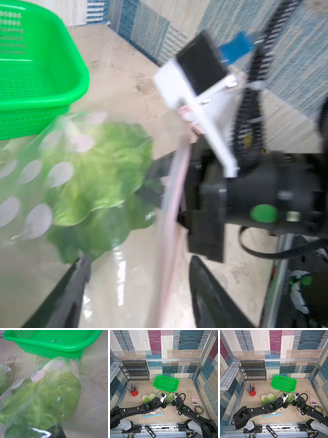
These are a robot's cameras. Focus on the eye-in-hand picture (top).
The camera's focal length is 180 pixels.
hand lined up w/ the green basket at pixel (66, 96) to within 0.05 m? True or false?
Answer:
false
hand lined up w/ the chinese cabbages at pixel (101, 170) to within 0.05 m? True or false?
Answer:
true
how far in front of the tool tip is the chinese cabbages at pixel (101, 170), along the approach
Measure in meters. Reply in plain English.
Answer:
About 0.100 m along the axis.
